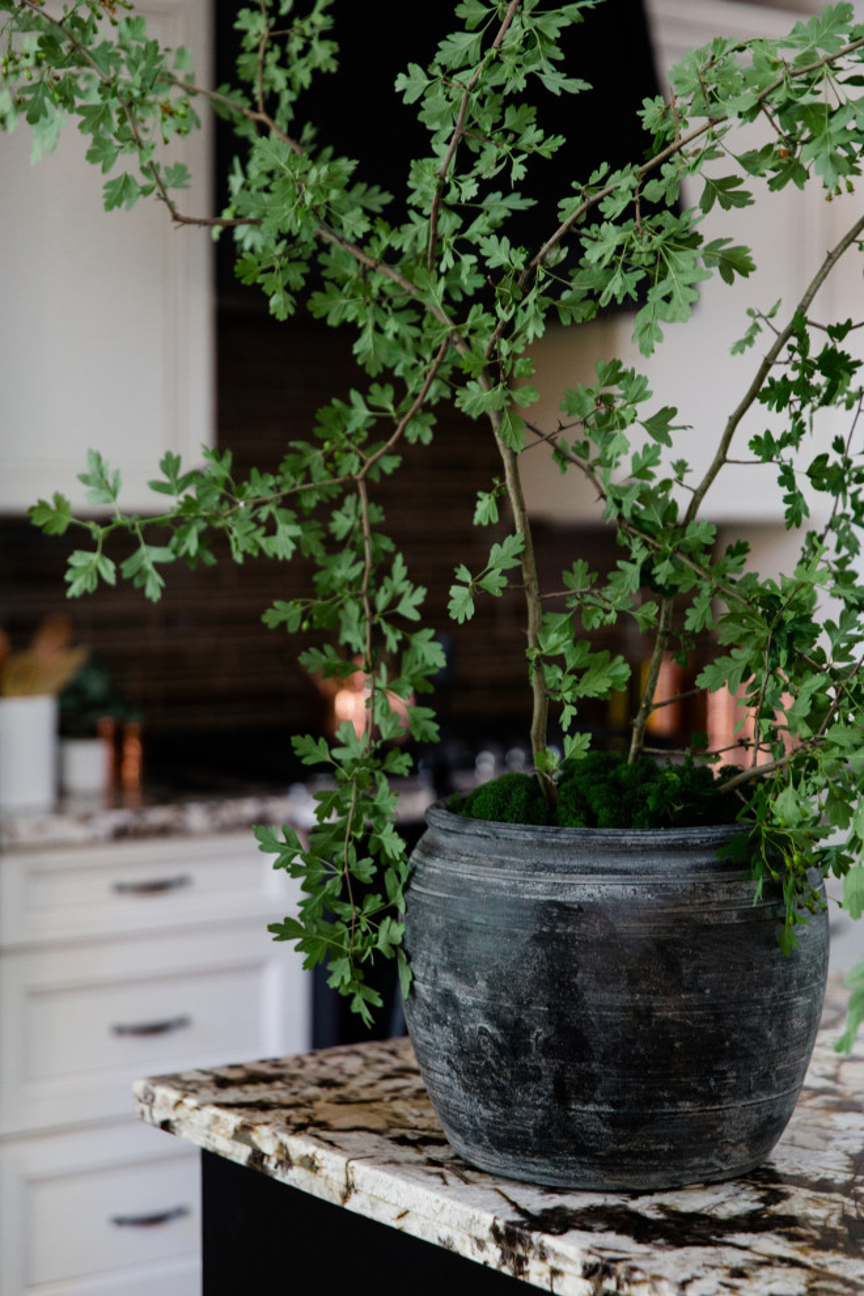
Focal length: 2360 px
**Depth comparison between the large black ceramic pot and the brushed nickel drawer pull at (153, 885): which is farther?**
the brushed nickel drawer pull

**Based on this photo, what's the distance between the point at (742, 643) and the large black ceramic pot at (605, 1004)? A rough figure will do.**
1 foot

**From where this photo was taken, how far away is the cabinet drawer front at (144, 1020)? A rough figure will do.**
12 feet

